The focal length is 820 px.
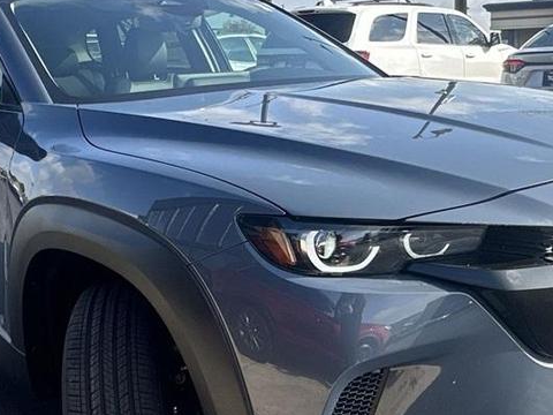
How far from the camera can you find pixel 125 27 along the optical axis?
10.1 ft

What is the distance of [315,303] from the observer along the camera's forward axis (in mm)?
1671

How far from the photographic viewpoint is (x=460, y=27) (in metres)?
11.1

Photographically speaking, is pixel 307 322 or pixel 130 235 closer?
pixel 307 322

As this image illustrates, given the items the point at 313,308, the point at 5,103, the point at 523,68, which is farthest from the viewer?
the point at 523,68

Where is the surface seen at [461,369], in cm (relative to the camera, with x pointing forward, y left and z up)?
(168, -38, -33)

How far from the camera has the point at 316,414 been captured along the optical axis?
5.56 ft

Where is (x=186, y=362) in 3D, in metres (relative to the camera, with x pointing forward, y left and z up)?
(1.88, 0.21, -0.36)

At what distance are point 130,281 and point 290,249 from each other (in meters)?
0.48

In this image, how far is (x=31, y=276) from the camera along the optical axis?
2471mm

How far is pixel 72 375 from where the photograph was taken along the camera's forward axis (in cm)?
212

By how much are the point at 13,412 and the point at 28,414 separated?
0.25 ft

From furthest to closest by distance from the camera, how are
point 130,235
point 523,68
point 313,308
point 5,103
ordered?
point 523,68, point 5,103, point 130,235, point 313,308

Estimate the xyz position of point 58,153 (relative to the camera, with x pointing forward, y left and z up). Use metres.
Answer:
(2.35, 0.63, 0.16)

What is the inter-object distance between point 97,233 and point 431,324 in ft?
2.95

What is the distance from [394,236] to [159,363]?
2.29 ft

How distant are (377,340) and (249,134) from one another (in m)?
0.72

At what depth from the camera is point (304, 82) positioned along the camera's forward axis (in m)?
3.10

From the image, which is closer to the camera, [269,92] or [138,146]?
[138,146]

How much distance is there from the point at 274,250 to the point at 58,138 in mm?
964

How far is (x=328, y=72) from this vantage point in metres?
3.36

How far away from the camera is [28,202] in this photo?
2395mm

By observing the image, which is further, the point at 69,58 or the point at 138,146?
the point at 69,58
